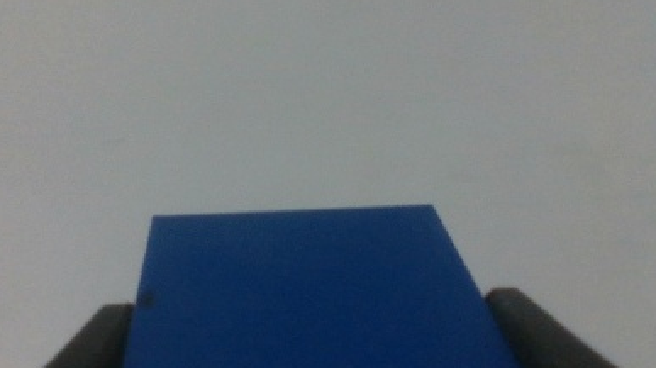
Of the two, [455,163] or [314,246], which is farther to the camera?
[455,163]

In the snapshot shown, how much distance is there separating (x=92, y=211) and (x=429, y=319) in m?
0.145

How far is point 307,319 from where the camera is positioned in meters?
0.107

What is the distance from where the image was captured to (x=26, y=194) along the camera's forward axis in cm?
22.3

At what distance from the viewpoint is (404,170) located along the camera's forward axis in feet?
0.760

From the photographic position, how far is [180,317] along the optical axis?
0.344 feet

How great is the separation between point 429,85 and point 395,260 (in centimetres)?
10.8

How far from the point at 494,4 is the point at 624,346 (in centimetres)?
12.1

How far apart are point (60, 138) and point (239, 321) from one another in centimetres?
13.5

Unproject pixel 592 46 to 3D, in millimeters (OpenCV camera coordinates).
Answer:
(77, -40, 226)

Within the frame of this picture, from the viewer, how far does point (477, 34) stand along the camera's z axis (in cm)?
22.2

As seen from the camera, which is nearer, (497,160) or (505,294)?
(505,294)

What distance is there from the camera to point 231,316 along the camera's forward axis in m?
0.106

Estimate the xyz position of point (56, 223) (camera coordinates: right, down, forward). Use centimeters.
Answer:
(-8.1, 1.2, 22.6)

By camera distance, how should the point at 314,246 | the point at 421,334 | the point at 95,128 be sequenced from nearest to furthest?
the point at 421,334 < the point at 314,246 < the point at 95,128

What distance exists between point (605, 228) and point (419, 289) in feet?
0.476

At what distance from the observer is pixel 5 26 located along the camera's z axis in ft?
0.687

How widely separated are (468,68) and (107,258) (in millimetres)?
122

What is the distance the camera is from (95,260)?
231 millimetres

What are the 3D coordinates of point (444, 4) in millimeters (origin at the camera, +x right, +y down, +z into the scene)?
(33, -51, 219)

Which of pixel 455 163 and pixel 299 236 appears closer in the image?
pixel 299 236

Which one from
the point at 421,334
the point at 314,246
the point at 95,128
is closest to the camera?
the point at 421,334

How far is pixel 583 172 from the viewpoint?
0.237 m
